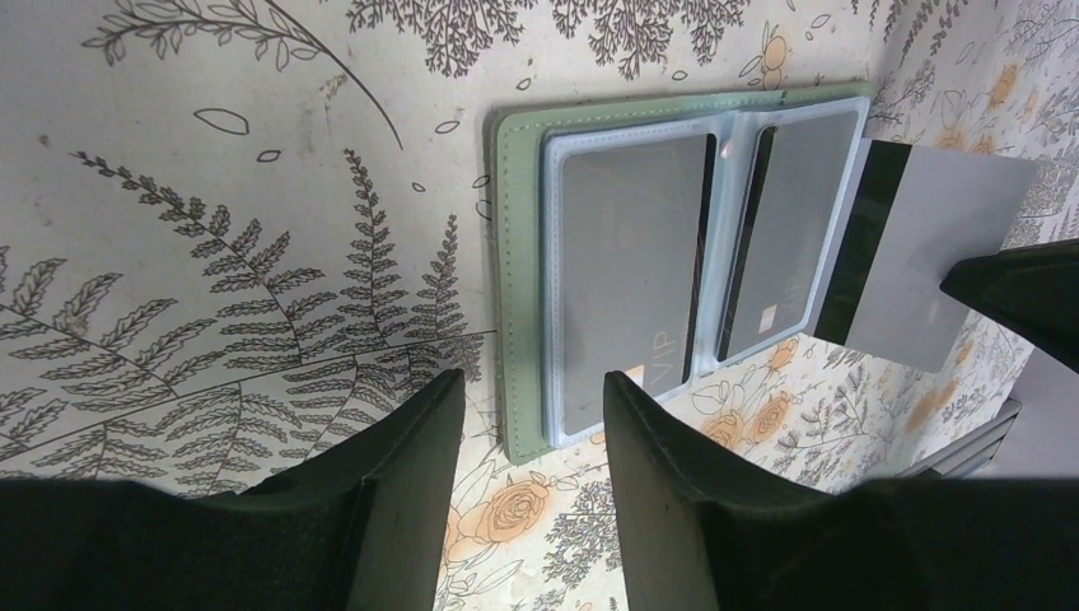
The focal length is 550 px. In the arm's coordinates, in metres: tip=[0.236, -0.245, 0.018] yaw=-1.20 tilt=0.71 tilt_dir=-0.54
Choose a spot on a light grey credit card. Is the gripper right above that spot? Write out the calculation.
Light grey credit card: pixel (635, 187)
Where the gripper would land: (517, 365)
Error right in the picture ≈ 0.033 m
Error up in the picture ≈ 0.047 m
Picture right, in the arm's axes = (cos(yaw), sin(yaw)) = (cos(-1.20), sin(-1.20)) = (0.362, -0.932)
Picture up, in the arm's axes = (-sin(yaw), cos(yaw)) = (0.932, 0.362)
Move = error right · picture right + error up · picture up = 0.033 · (0.362, -0.932) + 0.047 · (0.932, 0.362) = (0.056, -0.014) m
Target = tip + move = (0.236, -0.245) + (0.056, -0.014) = (0.292, -0.259) m
Distance to move = √(0.056² + (-0.014)²) = 0.058 m
Lined up (within 0.02 m)? 0.058 ≥ 0.02, so no
